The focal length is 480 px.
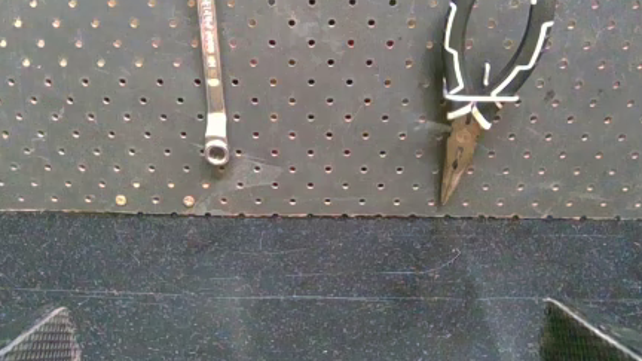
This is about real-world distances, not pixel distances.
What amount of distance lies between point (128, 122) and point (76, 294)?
0.119 metres

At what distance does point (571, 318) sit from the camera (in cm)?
8.8

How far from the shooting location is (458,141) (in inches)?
13.05

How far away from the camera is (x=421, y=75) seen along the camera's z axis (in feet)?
1.063

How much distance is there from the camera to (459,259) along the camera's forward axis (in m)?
0.335

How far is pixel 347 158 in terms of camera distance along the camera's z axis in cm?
34.9

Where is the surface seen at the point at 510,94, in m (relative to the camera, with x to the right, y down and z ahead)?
(0.115, -0.053, 0.295)

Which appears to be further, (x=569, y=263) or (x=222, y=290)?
(x=569, y=263)

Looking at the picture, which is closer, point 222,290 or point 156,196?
point 222,290

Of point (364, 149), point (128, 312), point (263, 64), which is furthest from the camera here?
point (364, 149)

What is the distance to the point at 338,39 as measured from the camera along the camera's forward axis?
312mm

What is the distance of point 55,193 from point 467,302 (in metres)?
0.301

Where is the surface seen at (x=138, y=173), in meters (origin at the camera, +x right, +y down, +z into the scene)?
(-0.134, -0.005, 0.349)

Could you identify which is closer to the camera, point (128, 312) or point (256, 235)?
point (128, 312)

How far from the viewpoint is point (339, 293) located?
0.306 meters

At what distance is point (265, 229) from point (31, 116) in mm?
185

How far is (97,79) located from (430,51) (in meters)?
0.225

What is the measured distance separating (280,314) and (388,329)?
0.209 feet

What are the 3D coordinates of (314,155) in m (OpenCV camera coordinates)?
(-0.005, -0.018, 0.348)

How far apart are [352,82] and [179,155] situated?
135 mm

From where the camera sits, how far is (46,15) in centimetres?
29.8

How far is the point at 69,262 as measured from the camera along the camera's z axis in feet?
1.044

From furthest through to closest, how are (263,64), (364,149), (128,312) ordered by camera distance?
(364,149), (263,64), (128,312)
